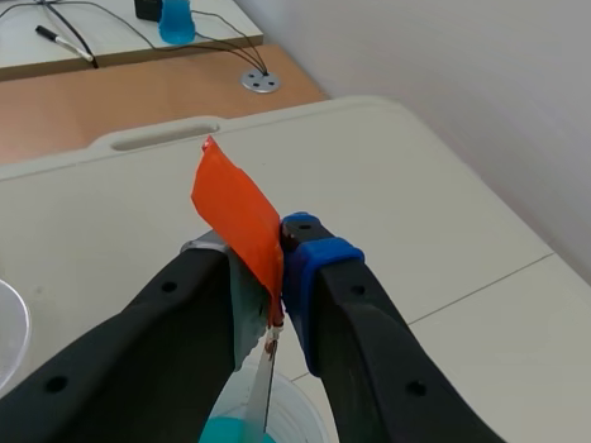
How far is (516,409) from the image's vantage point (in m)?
0.337

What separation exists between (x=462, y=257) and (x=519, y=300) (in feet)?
0.192

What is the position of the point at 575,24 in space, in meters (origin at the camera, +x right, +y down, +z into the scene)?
(0.297, -0.209, 0.503)

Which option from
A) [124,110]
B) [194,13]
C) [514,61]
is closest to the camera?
[514,61]

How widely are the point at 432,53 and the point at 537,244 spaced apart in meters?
0.357

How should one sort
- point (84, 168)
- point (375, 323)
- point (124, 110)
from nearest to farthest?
1. point (375, 323)
2. point (84, 168)
3. point (124, 110)

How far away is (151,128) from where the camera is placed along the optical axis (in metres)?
0.491

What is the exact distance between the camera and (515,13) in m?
0.559

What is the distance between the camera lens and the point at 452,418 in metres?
0.061

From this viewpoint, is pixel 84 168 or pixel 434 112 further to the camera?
pixel 434 112

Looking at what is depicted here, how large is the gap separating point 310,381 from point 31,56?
80.5 centimetres

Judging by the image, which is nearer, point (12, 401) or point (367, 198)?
point (12, 401)

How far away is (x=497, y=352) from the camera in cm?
36.6

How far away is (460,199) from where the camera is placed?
473 mm

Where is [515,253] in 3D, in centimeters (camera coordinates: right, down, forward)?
(19.9, 2.9, 43.5)

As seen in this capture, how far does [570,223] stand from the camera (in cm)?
57.7

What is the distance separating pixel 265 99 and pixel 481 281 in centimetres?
60.1

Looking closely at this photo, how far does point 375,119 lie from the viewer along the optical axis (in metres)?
0.536

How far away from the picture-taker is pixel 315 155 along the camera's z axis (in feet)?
1.590

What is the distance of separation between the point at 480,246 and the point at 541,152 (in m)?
0.226

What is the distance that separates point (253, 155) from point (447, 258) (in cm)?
20.1

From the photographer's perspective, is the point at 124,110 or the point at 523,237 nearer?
the point at 523,237

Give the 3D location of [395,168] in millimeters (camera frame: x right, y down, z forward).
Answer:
(100, -52, 489)
